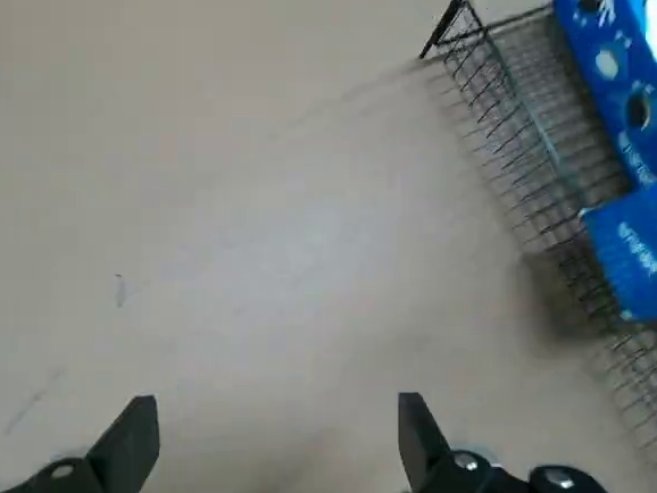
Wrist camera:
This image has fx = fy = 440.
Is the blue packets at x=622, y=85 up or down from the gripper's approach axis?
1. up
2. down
1

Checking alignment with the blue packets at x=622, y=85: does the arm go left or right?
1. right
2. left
1

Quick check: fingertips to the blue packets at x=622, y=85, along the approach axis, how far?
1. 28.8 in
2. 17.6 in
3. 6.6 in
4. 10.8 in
3

